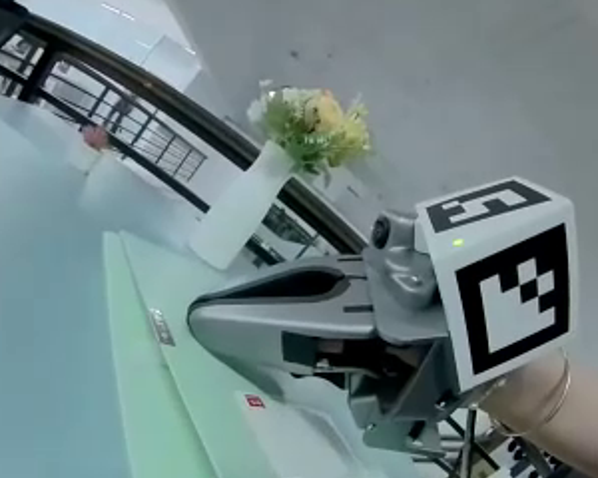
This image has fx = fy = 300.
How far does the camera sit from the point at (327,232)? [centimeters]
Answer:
Around 94.5 centimeters
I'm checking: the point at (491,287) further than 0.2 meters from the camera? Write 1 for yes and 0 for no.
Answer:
0
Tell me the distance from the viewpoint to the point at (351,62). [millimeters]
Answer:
Around 4068 millimeters
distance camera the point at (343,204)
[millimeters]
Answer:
Around 5957 millimeters
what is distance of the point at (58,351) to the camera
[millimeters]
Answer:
Around 142 millimeters
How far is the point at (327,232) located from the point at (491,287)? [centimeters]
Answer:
Around 84.0 centimeters
